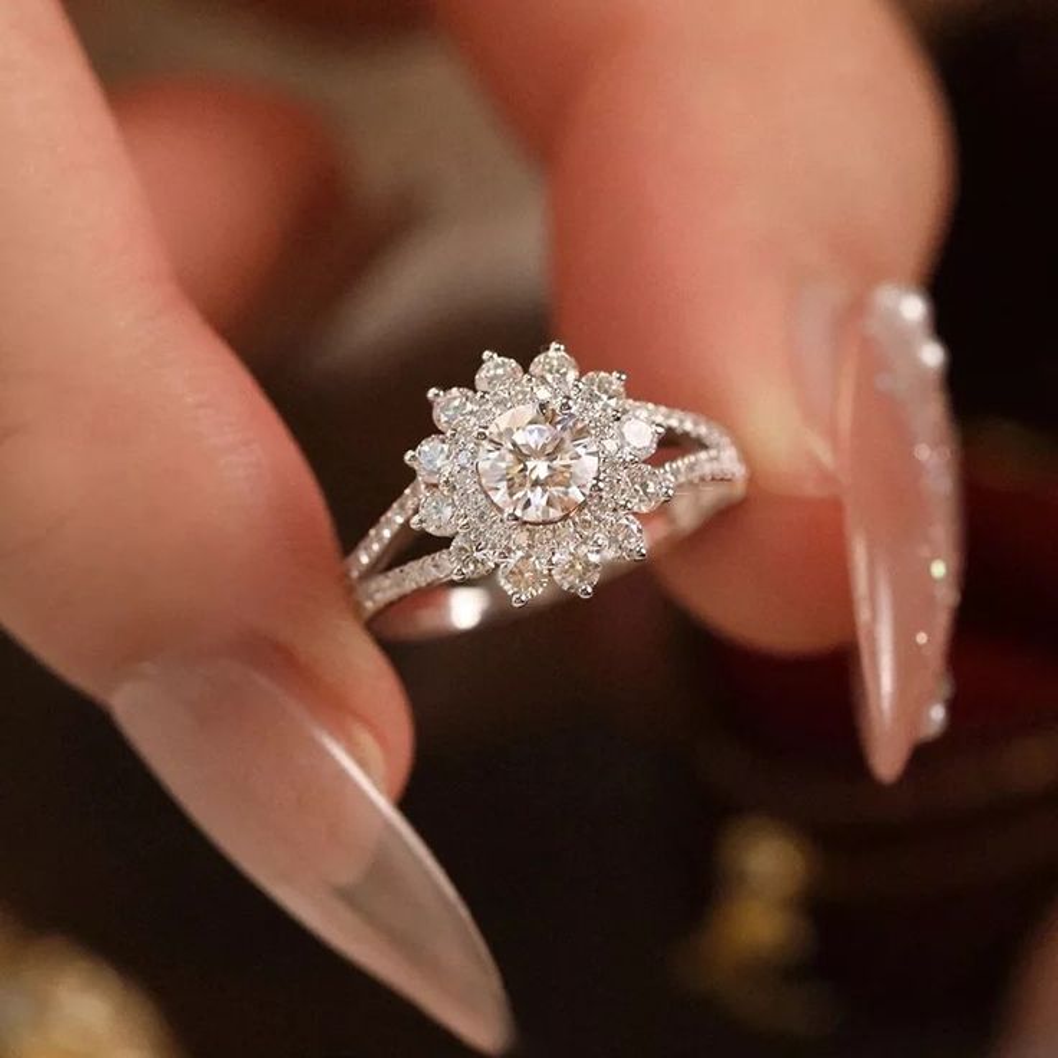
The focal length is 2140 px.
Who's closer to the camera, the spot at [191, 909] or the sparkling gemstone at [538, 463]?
The sparkling gemstone at [538, 463], I think.
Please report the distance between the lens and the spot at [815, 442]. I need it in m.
Looks like 0.119 metres.
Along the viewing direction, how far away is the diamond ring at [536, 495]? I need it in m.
Close to 0.106 metres.
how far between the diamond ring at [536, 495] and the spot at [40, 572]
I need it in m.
Roughly 0.028 metres.
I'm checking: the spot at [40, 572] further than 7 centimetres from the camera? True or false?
True.
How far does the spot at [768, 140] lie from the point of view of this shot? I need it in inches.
It's about 5.1 inches away.
